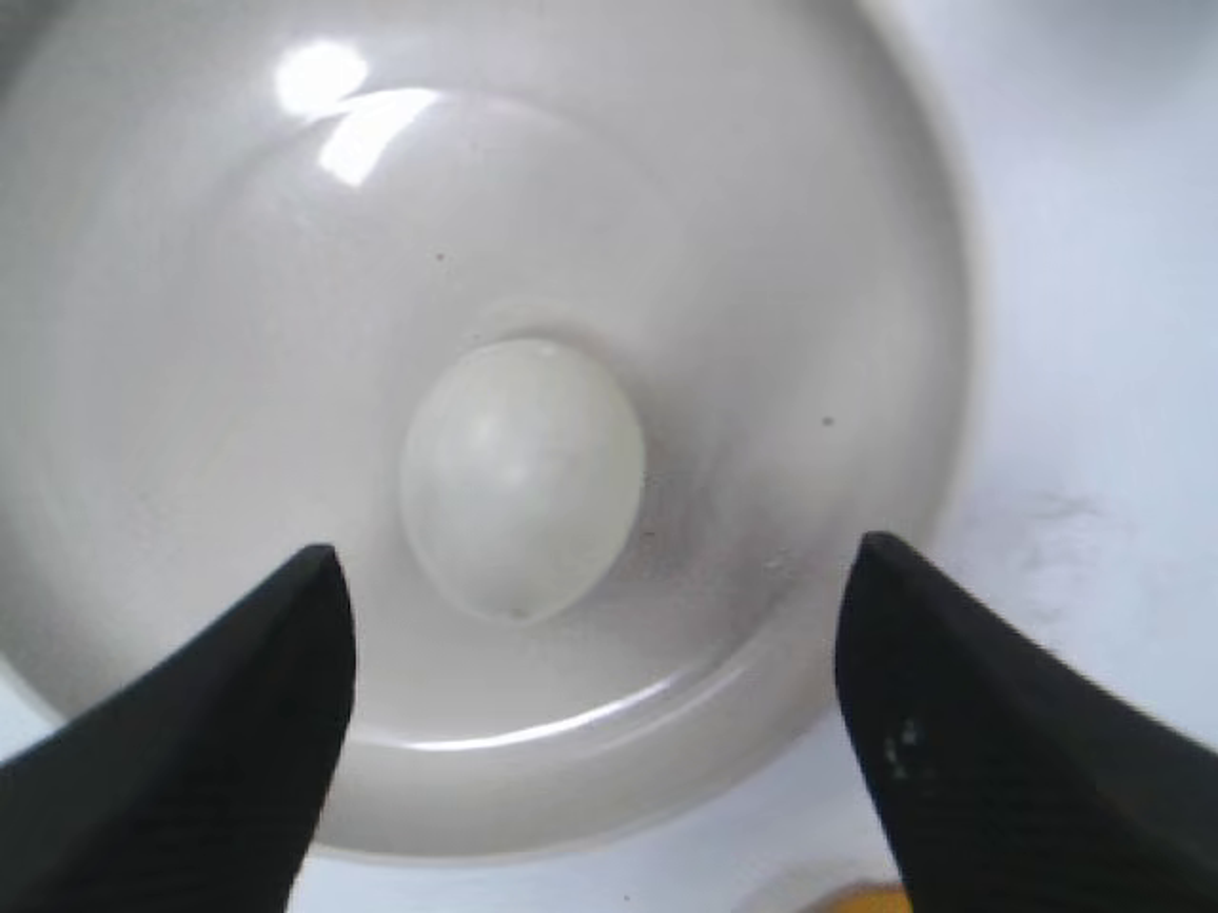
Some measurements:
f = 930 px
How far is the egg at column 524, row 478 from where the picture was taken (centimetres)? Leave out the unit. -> 22.3
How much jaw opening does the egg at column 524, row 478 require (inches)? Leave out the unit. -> 2.3
